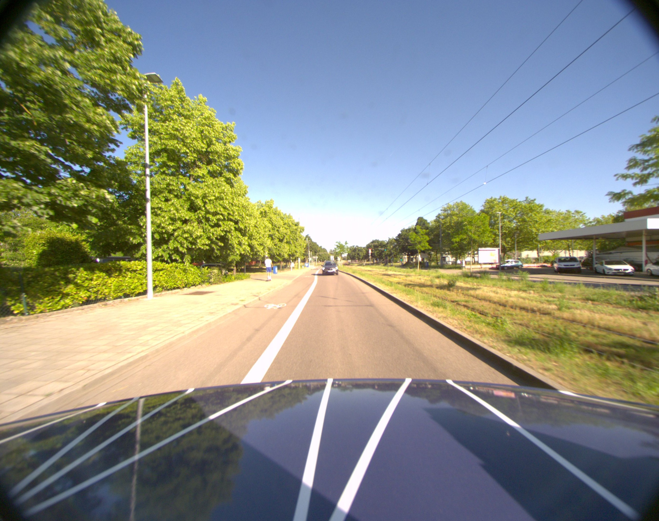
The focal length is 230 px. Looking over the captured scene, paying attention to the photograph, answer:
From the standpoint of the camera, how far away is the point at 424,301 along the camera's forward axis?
8.25 m

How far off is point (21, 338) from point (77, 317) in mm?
1956

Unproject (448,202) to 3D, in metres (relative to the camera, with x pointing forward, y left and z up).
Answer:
(52.92, -26.86, 13.89)

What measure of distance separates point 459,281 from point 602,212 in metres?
77.6

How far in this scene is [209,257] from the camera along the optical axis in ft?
45.6

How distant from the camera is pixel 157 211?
10269 millimetres

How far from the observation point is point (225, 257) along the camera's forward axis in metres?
15.8

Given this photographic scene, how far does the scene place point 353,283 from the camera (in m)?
15.4

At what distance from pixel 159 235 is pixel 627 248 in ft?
138

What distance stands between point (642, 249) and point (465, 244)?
2329 cm

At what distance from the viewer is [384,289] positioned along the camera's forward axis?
11083 mm

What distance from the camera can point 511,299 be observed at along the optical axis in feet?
28.6

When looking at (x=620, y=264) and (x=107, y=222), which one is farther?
(x=620, y=264)

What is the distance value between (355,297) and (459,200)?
53627mm

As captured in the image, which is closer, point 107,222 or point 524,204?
point 107,222

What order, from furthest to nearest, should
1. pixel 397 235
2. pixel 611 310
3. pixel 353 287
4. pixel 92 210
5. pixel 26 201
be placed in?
pixel 397 235, pixel 353 287, pixel 611 310, pixel 92 210, pixel 26 201

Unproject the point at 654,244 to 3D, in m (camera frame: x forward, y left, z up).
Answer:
(26.73, -37.43, 2.15)

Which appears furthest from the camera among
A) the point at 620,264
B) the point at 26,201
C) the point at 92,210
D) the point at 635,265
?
the point at 635,265

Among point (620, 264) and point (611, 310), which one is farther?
point (620, 264)

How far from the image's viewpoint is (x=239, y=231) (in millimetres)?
13642

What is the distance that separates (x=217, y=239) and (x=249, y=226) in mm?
2029

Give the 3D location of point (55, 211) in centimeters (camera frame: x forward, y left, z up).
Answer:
(502, 597, 112)

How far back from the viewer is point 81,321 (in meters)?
6.17
